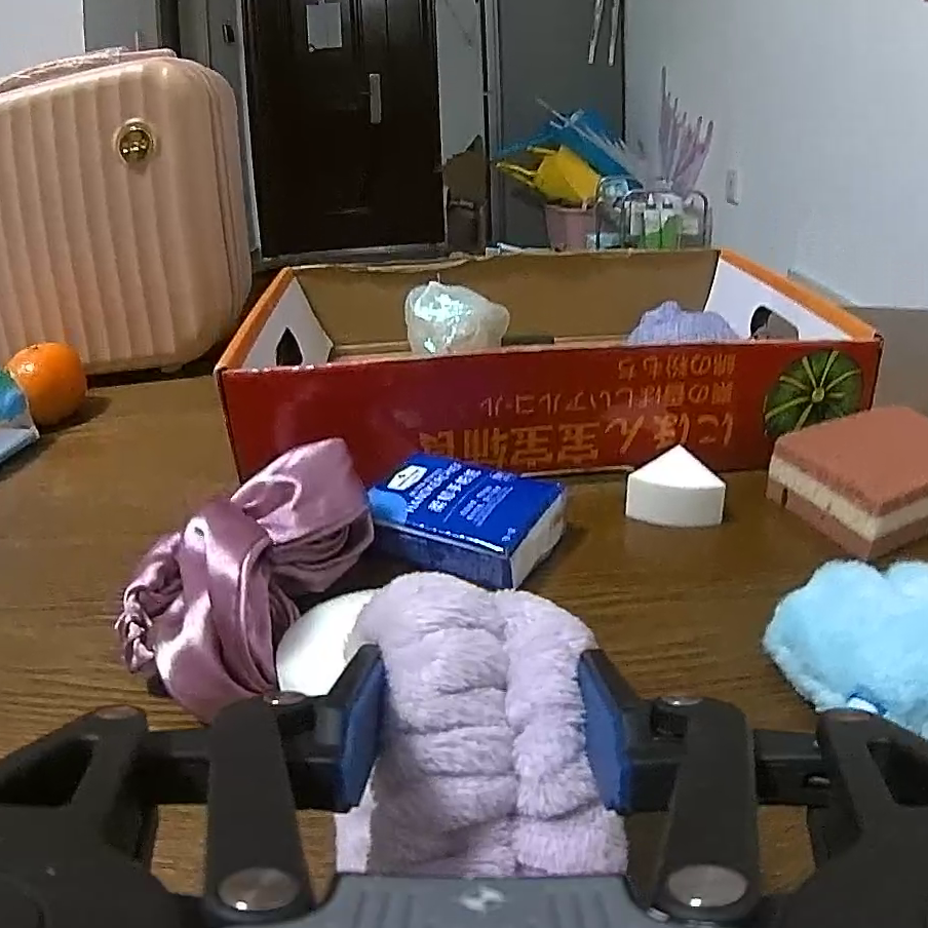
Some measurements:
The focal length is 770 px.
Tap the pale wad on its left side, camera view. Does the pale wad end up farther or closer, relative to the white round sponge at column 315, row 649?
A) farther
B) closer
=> A) farther
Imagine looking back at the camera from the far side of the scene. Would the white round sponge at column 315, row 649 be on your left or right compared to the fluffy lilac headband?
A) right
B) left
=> A) right
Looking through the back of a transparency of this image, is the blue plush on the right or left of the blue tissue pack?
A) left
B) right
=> A) left
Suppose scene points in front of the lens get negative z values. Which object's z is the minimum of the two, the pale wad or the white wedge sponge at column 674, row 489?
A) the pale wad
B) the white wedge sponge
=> A) the pale wad
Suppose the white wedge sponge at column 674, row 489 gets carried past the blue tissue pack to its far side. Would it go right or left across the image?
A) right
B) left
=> B) left
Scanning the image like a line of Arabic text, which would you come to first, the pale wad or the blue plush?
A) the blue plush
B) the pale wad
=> A) the blue plush
